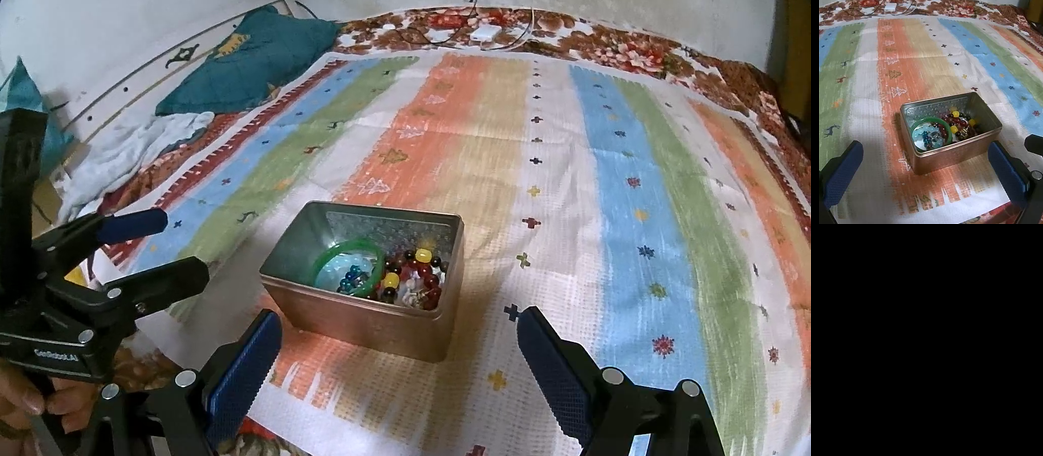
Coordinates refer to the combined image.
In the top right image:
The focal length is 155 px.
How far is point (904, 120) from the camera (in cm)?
21.5
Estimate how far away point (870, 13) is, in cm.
77.4
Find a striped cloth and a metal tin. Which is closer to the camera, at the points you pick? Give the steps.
Striped cloth: at (821, 94), depth ≈ 31.9 cm
Metal tin: at (953, 155), depth ≈ 20.8 cm
Comparison: 20.8 < 31.9
Closer to the camera: metal tin
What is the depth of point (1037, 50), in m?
0.696
